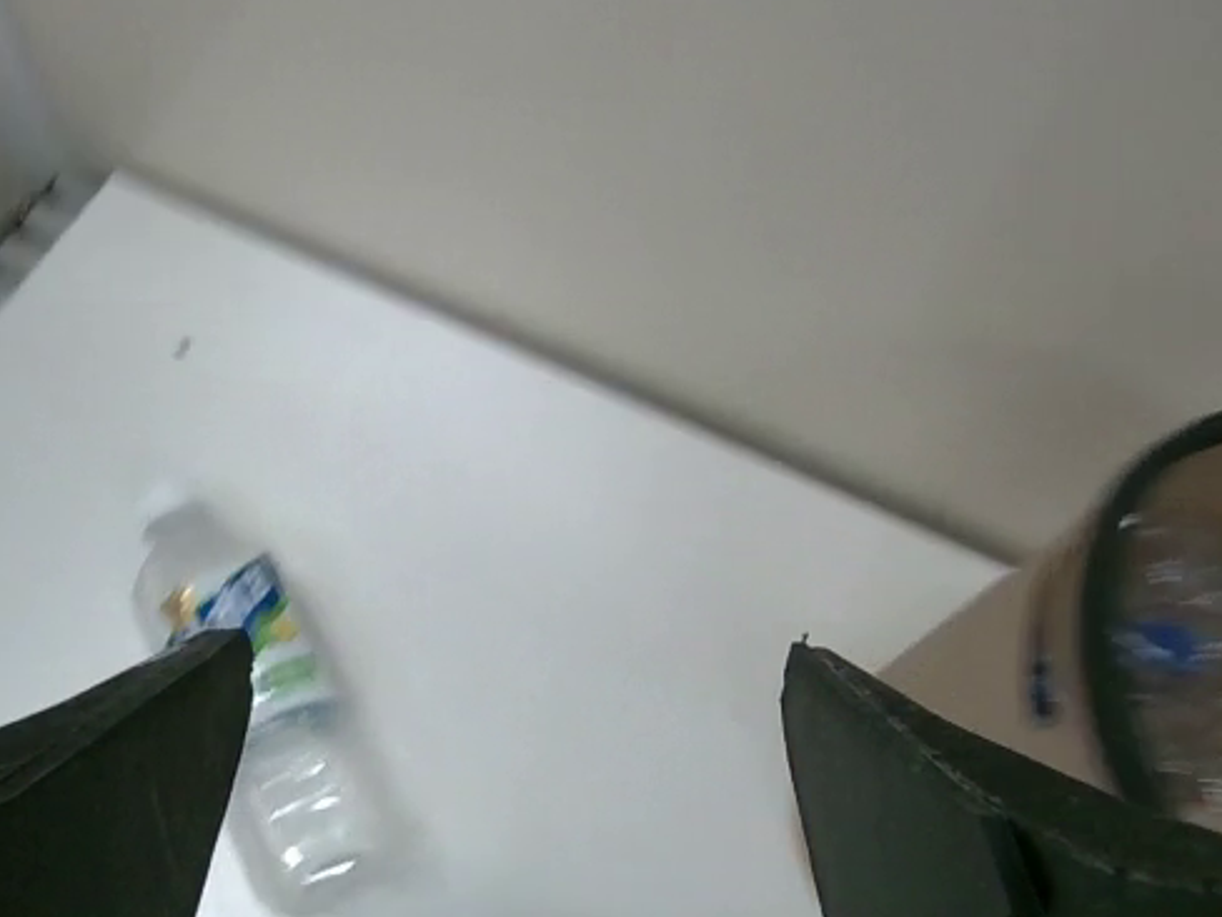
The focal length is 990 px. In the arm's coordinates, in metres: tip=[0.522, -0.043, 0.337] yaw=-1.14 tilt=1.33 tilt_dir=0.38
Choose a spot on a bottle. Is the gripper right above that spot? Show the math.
Bottle: at (309, 830)
Going straight down, the gripper lands at: (381, 893)
Error right in the image ≈ -0.034 m
Error up in the image ≈ 0.026 m
Image right, in the arm's axes = (cos(yaw), sin(yaw)) = (cos(-1.14), sin(-1.14)) = (0.418, -0.909)
Image up, in the arm's axes = (-sin(yaw), cos(yaw)) = (0.909, 0.418)
Move = error right * image right + error up * image up = -0.034 * (0.418, -0.909) + 0.026 * (0.909, 0.418) = (0.009, 0.042) m
Goal = tip + move = (0.522, -0.043) + (0.009, 0.042) = (0.531, -0.001) m
Distance to move = sqrt(0.009^2 + 0.042^2) = 0.043 m
Lined up (within 0.02 m)? 0.043 >= 0.02, so no
